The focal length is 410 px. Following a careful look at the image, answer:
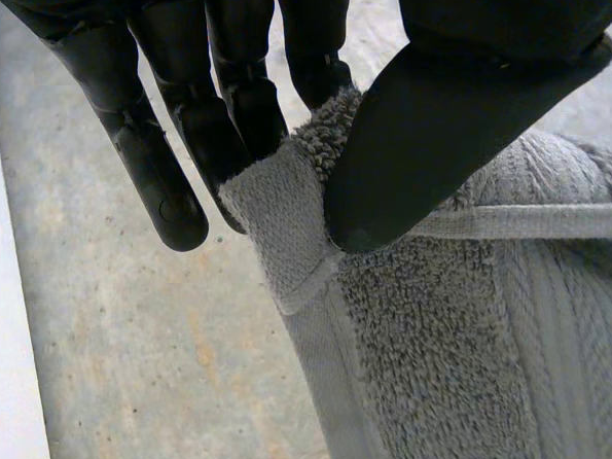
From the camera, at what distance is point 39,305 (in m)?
0.572

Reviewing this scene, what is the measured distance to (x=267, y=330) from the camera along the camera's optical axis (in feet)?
1.790

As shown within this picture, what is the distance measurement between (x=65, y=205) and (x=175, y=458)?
0.415 meters

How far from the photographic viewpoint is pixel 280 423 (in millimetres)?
504

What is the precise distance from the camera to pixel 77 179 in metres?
0.646

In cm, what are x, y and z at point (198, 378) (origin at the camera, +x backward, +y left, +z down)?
(-52.7, 14.3, 19.7)

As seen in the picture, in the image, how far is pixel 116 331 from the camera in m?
0.553

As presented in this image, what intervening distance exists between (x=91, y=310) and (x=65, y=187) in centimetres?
21.4

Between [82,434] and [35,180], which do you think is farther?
[35,180]

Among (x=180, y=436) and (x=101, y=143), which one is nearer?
(x=180, y=436)

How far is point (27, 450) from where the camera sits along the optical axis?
46.4cm

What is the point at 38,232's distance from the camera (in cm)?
61.6

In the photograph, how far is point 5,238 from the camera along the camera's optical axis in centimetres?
59.4

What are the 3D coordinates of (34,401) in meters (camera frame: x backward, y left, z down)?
(-0.508, 0.352, 0.224)

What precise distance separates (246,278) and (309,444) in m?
0.230

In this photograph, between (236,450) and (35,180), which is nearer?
(236,450)

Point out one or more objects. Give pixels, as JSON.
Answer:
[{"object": "towel", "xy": [441, 347]}]

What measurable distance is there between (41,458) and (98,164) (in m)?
0.427
